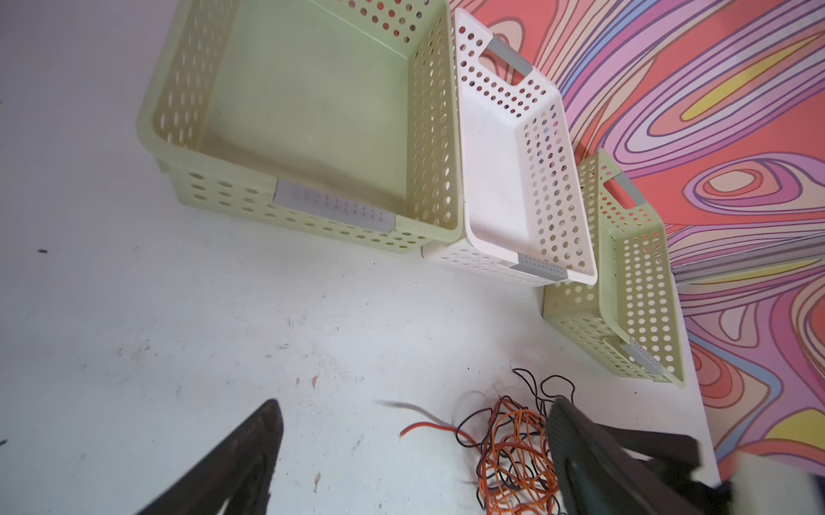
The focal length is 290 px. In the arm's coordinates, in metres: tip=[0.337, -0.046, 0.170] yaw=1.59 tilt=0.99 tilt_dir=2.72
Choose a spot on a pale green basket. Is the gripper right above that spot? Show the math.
Pale green basket: at (299, 120)
Spot straight below the gripper: (297, 398)
Offset right in the image ≈ -0.033 m
Offset up in the image ≈ 0.230 m
Image right, in the arm's axes = (cos(yaw), sin(yaw)) = (cos(1.59), sin(1.59)) = (-0.019, 1.000)
Image up, in the arm's axes = (-sin(yaw), cos(yaw)) = (-1.000, -0.019)
Move = offset right · image right + offset up · image up = -0.033 · (-0.019, 1.000) + 0.230 · (-1.000, -0.019) = (-0.229, -0.037) m
Target = tip + move = (0.337, -0.046) + (-0.229, -0.037) = (0.108, -0.083) m
Distance to move = √((-0.229)² + (-0.037)²) = 0.232 m
Lined up (within 0.02 m)? 0.232 ≥ 0.02, so no
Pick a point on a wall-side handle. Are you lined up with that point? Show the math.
Wall-side handle: at (296, 197)
Spot straight below the gripper: (297, 398)
Offset right in the image ≈ -0.035 m
Offset up in the image ≈ 0.108 m
Image right, in the arm's axes = (cos(yaw), sin(yaw)) = (cos(1.59), sin(1.59)) = (-0.019, 1.000)
Image up, in the arm's axes = (-sin(yaw), cos(yaw)) = (-1.000, -0.019)
Move = offset right · image right + offset up · image up = -0.035 · (-0.019, 1.000) + 0.108 · (-1.000, -0.019) = (-0.107, -0.037) m
Target = tip + move = (0.337, -0.046) + (-0.107, -0.037) = (0.230, -0.083) m
Distance to move = √((-0.107)² + (-0.037)²) = 0.113 m
Lined up (within 0.02 m)? 0.113 ≥ 0.02, so no
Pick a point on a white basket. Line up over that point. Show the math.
White basket: at (525, 242)
Spot straight below the gripper: (297, 398)
Offset right in the image ≈ 0.290 m
Offset up in the image ≈ 0.183 m
Image right, in the arm's axes = (cos(yaw), sin(yaw)) = (cos(1.59), sin(1.59)) = (-0.019, 1.000)
Image up, in the arm's axes = (-sin(yaw), cos(yaw)) = (-1.000, -0.019)
Move = offset right · image right + offset up · image up = 0.290 · (-0.019, 1.000) + 0.183 · (-1.000, -0.019) = (-0.189, 0.287) m
Target = tip + move = (0.337, -0.046) + (-0.189, 0.287) = (0.148, 0.241) m
Distance to move = √((-0.189)² + 0.287²) = 0.344 m
Lined up before the move (within 0.02 m)? 0.344 ≥ 0.02, so no
